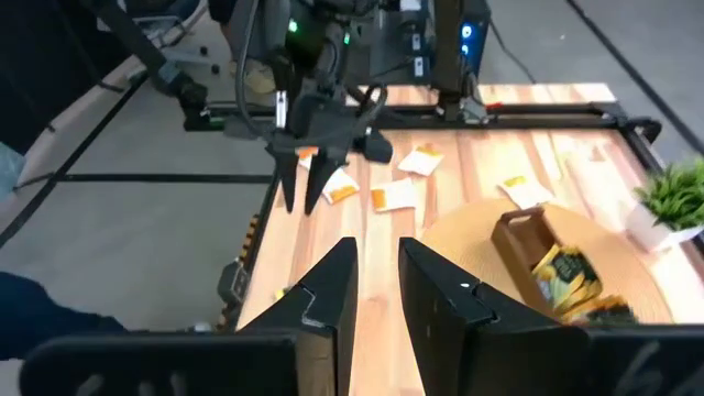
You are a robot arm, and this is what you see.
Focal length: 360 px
Query: How far would I have to move to get from pixel column 578, row 123 to pixel column 388, row 261 in a straight line in cm? Answer in a sentence.
Result: The segment joining pixel column 578, row 123 and pixel column 388, row 261 has a length of 55 centimeters.
Query: How far would I have to move to get from pixel column 168, row 237 to pixel column 73, row 172 in a straight line in cm? Answer in a sentence.
Result: The segment joining pixel column 168, row 237 and pixel column 73, row 172 has a length of 93 centimeters.
Query: How far would I have to move to get from pixel column 101, row 156 to pixel column 144, row 242 in a straight line in cm? Answer in a sentence.
Result: The segment joining pixel column 101, row 156 and pixel column 144, row 242 has a length of 87 centimeters.
Query: Which is at less depth: pixel column 388, row 261 or pixel column 101, row 156? Answer in a sentence.
Result: Of pixel column 388, row 261 and pixel column 101, row 156, the shallower in depth is pixel column 388, row 261.
Query: what is distance of pixel column 645, row 25 to the camera
Answer in cm. Answer in a sentence.
Result: From the viewpoint of this photo, pixel column 645, row 25 is 283 centimeters away.
